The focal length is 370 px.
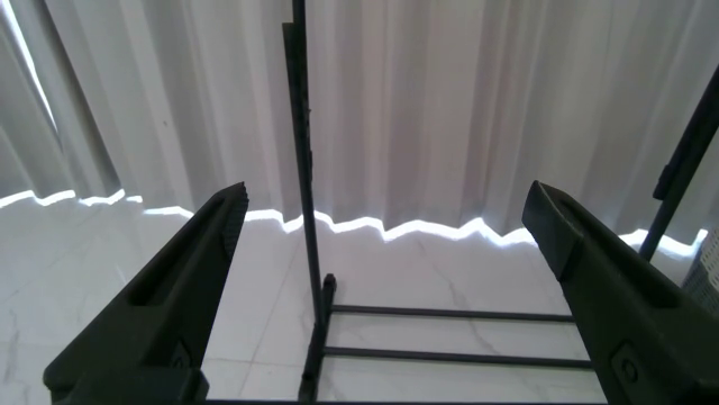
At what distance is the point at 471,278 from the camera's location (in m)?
1.147

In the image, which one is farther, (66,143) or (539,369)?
(66,143)

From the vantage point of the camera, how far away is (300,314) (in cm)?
101.5

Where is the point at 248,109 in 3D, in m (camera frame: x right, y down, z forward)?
(-0.367, -0.321, 1.258)

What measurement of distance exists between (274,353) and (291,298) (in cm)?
18.3

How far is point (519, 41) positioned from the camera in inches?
42.28

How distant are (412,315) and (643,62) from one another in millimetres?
988

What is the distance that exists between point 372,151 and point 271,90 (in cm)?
39.5

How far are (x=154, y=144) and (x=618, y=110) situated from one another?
1598mm

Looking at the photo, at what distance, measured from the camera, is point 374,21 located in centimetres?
108.3

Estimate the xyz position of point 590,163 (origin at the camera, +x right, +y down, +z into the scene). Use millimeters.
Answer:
(785, -132, 1219)

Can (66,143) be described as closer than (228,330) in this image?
No

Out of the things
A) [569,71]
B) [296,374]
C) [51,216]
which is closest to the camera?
[296,374]

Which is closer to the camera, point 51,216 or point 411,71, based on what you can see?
point 411,71

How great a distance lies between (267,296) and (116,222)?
2.433 feet

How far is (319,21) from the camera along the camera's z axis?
109.8 centimetres

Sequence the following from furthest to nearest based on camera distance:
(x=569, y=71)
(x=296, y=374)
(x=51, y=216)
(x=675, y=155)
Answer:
1. (x=51, y=216)
2. (x=569, y=71)
3. (x=296, y=374)
4. (x=675, y=155)

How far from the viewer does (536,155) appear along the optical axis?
1.237 m

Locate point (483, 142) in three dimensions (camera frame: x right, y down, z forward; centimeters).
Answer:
(43.6, -20.8, 125.0)

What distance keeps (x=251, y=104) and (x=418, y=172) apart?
63.1 cm

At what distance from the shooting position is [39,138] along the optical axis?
1427mm

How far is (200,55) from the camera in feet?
3.907

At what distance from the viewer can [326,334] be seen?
3.101 feet
